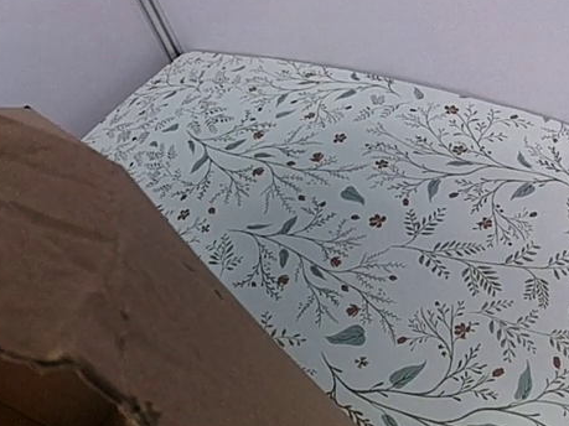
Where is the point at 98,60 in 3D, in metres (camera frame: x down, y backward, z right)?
(-0.316, -0.775, -0.381)

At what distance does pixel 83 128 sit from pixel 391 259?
70.4cm

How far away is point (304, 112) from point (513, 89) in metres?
0.28

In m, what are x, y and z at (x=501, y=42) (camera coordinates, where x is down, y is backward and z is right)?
(-0.197, -0.411, 0.243)

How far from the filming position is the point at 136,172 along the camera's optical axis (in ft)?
1.99

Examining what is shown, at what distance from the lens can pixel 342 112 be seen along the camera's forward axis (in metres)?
0.55

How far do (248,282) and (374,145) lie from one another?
0.714 ft

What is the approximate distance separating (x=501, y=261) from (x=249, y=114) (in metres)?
0.41

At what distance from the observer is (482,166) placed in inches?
16.40

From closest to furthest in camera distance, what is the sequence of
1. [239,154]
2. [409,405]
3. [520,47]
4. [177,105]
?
[409,405]
[520,47]
[239,154]
[177,105]

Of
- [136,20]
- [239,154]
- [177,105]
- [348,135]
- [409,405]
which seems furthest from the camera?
[136,20]

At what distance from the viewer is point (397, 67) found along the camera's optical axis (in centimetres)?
55.2

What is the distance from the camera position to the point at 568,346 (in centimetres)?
27.3

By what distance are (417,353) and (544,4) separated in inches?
14.43

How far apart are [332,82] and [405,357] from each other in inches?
16.54

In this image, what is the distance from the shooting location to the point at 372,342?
335 mm

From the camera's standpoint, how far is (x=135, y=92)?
808 millimetres

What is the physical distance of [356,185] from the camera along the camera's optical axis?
45.4cm

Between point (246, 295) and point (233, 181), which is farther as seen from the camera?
point (233, 181)

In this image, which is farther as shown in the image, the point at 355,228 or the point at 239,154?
the point at 239,154

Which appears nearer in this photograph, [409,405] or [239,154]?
[409,405]

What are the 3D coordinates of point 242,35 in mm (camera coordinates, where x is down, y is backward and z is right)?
(-322, -719, -78)

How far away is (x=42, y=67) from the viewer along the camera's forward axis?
0.69 metres
